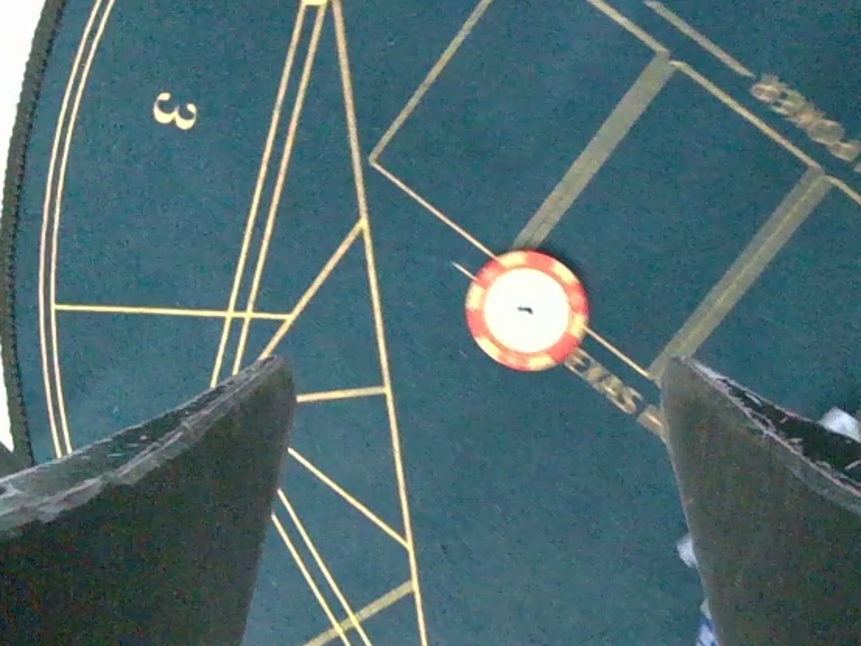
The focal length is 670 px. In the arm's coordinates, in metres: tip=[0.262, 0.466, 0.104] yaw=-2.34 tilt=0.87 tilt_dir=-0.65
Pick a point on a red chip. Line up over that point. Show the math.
Red chip: pixel (525, 310)
Spot straight below the gripper: (512, 336)
Gap right in the image ≈ 0.005 m
Gap up in the image ≈ 0.009 m
Image right, in the arm's axes = (cos(yaw), sin(yaw)) = (cos(-2.34), sin(-2.34)) = (-0.696, -0.718)
Image up, in the arm's axes = (-sin(yaw), cos(yaw)) = (0.718, -0.696)
Move = gap right × image right + gap up × image up = 0.005 × (-0.696, -0.718) + 0.009 × (0.718, -0.696) = (0.003, -0.010) m
Target = tip + move = (0.262, 0.466) + (0.003, -0.010) = (0.265, 0.456) m
Distance to move = √(0.003² + (-0.010)²) = 0.010 m
Lined up already (within 0.02 m)? 0.010 < 0.02, so yes
